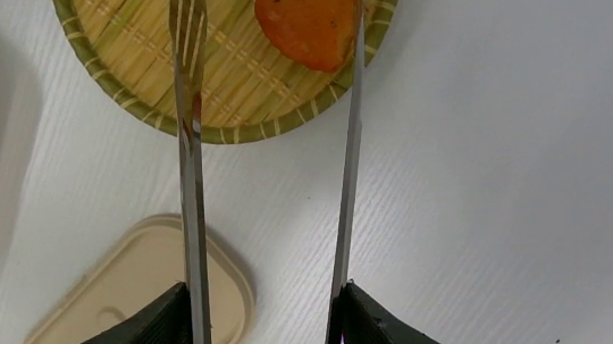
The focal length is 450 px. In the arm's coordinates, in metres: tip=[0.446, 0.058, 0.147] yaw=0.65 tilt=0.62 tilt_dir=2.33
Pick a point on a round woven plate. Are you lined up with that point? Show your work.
Round woven plate: at (127, 22)
Spot straight below the gripper: (282, 209)
Offset right in the image: about -0.083 m
Offset up in the image: about 0.103 m
Image right, in the arm's axes = (cos(yaw), sin(yaw)) = (cos(0.65), sin(0.65)) = (0.796, 0.605)
Image up, in the arm's axes = (-sin(yaw), cos(yaw)) = (-0.605, 0.796)
Move = offset right * image right + offset up * image up = -0.083 * (0.796, 0.605) + 0.103 * (-0.605, 0.796) = (-0.128, 0.032) m
New position = tip + move = (0.446, 0.058) + (-0.128, 0.032) = (0.318, 0.090) m
Length of the move = sqrt((-0.128)^2 + 0.032^2) = 0.132 m
Lined up (within 0.02 m)? 0.132 >= 0.02, so no
